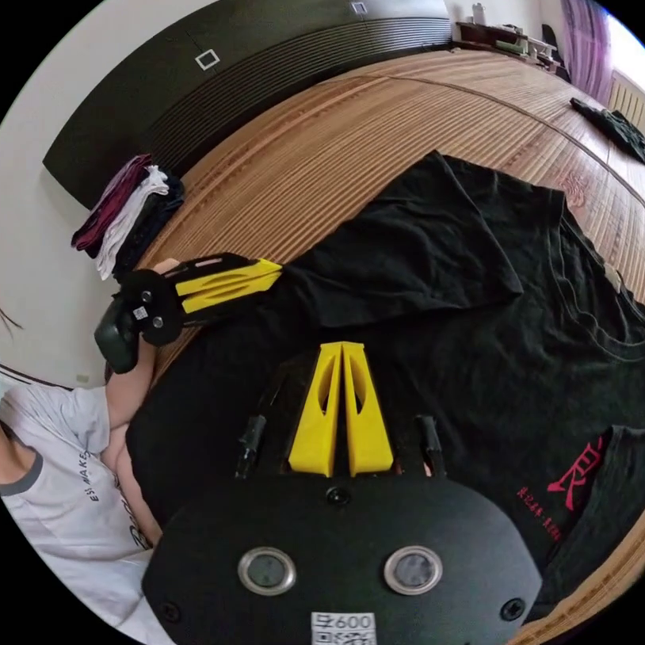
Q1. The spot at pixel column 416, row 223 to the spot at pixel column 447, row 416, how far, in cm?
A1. 31.2

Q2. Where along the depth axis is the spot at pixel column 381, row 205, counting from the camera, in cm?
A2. 37.8

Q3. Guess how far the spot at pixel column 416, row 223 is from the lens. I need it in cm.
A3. 34.4

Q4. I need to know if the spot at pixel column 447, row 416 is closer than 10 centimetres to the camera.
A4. No.

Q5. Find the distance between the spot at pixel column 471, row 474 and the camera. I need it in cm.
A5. 21.1

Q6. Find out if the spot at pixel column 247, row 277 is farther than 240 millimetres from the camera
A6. Yes.

